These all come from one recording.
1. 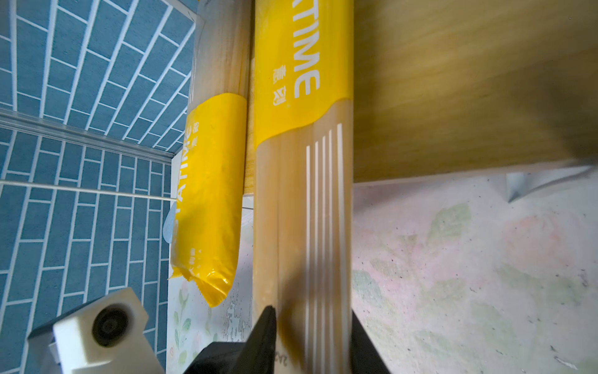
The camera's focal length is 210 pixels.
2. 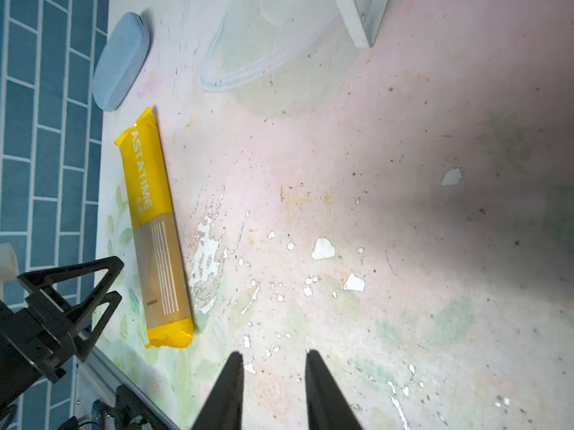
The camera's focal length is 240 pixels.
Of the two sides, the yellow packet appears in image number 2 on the left.
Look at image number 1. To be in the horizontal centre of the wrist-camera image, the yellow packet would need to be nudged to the right.
